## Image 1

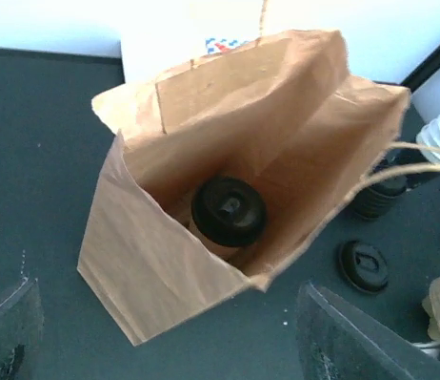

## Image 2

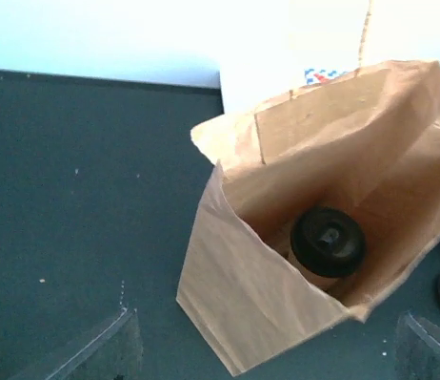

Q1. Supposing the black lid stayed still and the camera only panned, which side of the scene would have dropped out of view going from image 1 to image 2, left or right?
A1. right

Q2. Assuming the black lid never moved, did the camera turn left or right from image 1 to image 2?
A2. left

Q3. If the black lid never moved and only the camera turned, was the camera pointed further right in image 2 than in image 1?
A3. no

